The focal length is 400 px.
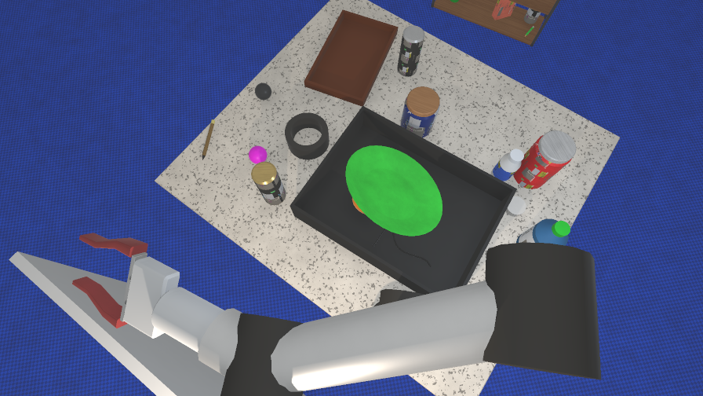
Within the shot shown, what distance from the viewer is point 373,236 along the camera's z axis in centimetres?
90.6

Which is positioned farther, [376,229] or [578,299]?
[376,229]

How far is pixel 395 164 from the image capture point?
92.5 cm

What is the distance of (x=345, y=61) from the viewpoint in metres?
1.079

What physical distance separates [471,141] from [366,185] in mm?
325

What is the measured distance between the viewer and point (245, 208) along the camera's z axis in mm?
934

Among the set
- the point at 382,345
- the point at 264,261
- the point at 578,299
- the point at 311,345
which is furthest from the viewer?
the point at 264,261

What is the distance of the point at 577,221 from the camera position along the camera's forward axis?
169.5 centimetres

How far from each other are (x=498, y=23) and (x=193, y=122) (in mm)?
1628

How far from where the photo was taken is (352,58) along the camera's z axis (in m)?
1.083

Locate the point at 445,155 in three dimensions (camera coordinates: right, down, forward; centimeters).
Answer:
(21.5, -9.8, 90.7)

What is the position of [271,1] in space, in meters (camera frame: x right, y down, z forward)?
(-0.429, -1.055, 2.131)

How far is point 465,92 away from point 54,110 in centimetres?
192.6

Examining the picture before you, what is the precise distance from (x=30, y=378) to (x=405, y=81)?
1721 mm

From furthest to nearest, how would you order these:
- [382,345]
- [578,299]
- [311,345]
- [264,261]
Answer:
1. [264,261]
2. [311,345]
3. [382,345]
4. [578,299]

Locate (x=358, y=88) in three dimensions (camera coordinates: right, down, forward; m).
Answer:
(0.020, -0.290, 1.048)

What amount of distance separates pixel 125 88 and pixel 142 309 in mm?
1816

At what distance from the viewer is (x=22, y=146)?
182.6 centimetres

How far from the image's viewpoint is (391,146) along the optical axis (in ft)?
3.240

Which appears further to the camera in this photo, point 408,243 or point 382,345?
point 408,243

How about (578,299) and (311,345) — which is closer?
(578,299)

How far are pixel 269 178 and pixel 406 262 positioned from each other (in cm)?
35.2

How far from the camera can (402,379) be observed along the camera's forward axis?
1479mm
